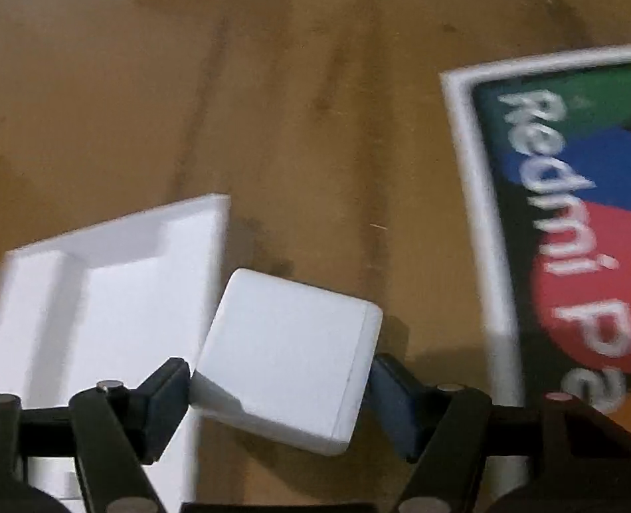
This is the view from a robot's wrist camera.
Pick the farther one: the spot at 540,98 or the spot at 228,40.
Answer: the spot at 228,40
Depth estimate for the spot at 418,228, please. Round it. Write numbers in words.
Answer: twenty-four centimetres
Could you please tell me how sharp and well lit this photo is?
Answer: The photo is rather blurry and grainy, with dim lighting.
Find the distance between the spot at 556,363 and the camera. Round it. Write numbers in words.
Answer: fourteen centimetres
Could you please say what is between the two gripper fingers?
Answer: A small white block-like object with rounded corners is between the gripper fingers.
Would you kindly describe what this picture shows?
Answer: A black gripper has its fingers on either side of a small white block-like object above a brown wood-like surface, with an open white tray or box on the left and a colourful item printed with "Redmi Pa" on the right.
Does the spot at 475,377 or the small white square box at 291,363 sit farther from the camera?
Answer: the spot at 475,377
